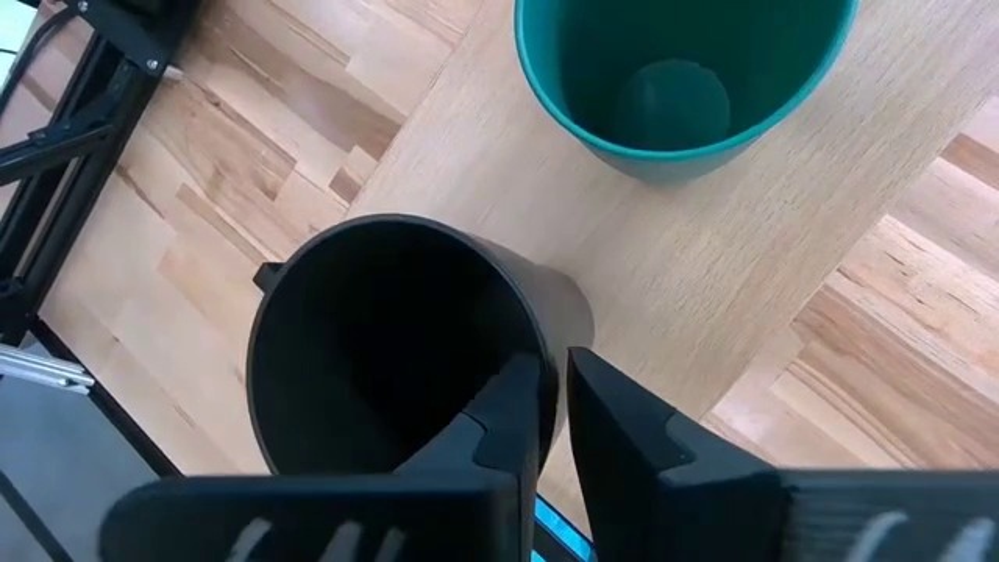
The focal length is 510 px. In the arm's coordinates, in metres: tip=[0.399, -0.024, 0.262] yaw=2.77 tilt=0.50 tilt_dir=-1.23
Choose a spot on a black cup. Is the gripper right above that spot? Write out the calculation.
Black cup: pixel (392, 352)
Going straight down, the gripper lands at: (627, 327)
Error right in the image ≈ -0.069 m
Error up in the image ≈ -0.004 m
Image right, in the arm's axes = (cos(yaw), sin(yaw)) = (cos(2.77), sin(2.77)) = (-0.932, 0.363)
Image up, in the arm's axes = (-sin(yaw), cos(yaw)) = (-0.363, -0.932)
Move = error right * image right + error up * image up = -0.069 * (-0.932, 0.363) + (-0.004) * (-0.363, -0.932) = (0.066, -0.021) m
Target = tip + move = (0.399, -0.024) + (0.066, -0.021) = (0.465, -0.045) m
Length of the move = sqrt(0.066^2 + (-0.021)^2) = 0.069 m
Lined up (within 0.02 m)? 0.069 >= 0.02, so no
